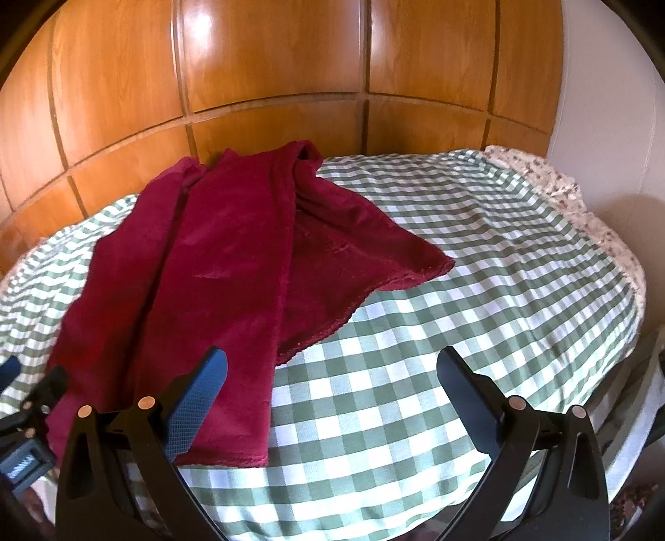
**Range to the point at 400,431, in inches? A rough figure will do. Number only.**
6

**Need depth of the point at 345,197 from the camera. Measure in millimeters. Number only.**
301

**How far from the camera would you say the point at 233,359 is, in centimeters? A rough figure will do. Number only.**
17

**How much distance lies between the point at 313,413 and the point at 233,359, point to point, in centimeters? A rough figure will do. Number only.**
7

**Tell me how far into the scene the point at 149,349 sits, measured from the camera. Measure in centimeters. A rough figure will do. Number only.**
16

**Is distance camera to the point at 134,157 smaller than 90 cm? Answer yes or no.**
yes

